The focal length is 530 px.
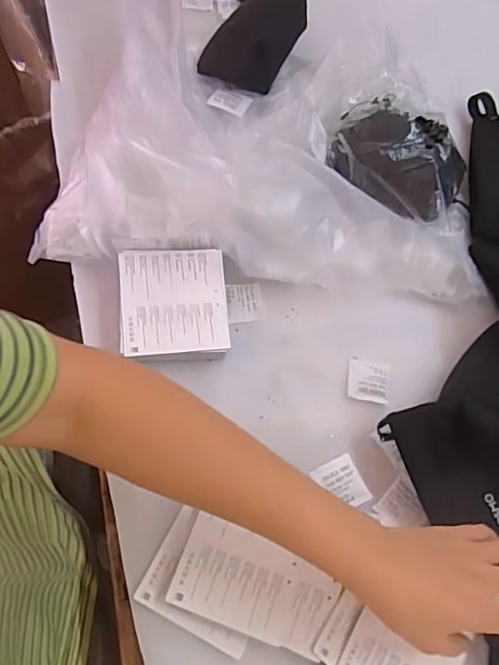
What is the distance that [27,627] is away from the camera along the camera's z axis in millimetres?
370

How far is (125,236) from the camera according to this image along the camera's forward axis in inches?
18.49

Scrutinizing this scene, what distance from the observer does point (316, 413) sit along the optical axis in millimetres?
473

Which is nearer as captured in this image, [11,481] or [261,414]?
[11,481]

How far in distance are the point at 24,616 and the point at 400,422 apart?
0.318m

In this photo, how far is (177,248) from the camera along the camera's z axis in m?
0.484

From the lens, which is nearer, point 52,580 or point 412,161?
point 52,580

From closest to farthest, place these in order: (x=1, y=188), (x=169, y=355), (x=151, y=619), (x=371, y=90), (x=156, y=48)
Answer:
(x=151, y=619), (x=169, y=355), (x=156, y=48), (x=371, y=90), (x=1, y=188)

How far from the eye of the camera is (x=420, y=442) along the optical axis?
1.453 feet

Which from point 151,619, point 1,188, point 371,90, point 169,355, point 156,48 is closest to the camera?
point 151,619

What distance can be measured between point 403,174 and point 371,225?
0.073 metres

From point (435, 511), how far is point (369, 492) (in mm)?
57

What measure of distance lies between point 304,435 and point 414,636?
6.73 inches

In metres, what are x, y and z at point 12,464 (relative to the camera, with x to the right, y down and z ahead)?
(-0.187, 0.104, 0.417)

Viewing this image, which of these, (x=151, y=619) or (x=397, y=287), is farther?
(x=397, y=287)

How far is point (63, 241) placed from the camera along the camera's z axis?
47.6 centimetres

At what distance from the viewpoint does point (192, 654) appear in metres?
0.386

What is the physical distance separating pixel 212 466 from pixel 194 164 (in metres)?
0.259

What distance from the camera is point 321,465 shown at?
45.2 centimetres

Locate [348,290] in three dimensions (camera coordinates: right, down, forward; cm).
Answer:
(9.8, -4.1, 51.5)

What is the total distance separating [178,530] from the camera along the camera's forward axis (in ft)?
1.348

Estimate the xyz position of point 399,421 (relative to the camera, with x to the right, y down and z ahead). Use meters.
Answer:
(0.127, 0.075, 0.445)

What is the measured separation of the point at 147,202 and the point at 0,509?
273mm
